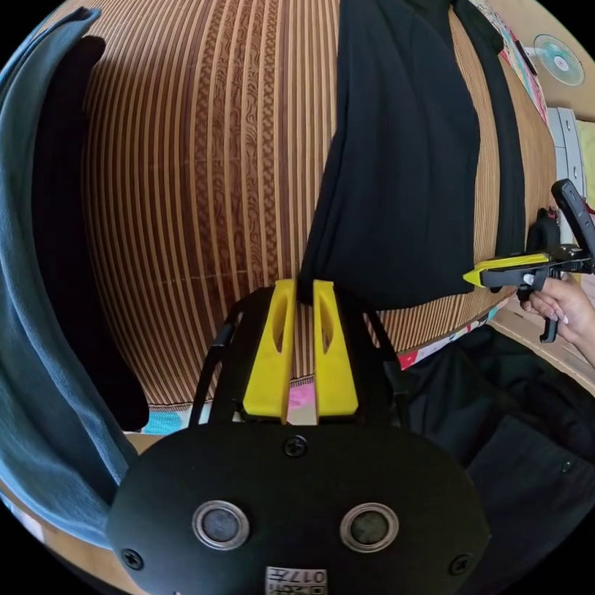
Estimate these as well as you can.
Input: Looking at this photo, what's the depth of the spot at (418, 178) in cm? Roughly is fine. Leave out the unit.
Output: 21
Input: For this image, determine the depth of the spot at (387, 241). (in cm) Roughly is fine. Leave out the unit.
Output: 23
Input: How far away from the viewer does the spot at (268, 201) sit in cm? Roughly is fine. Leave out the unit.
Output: 18
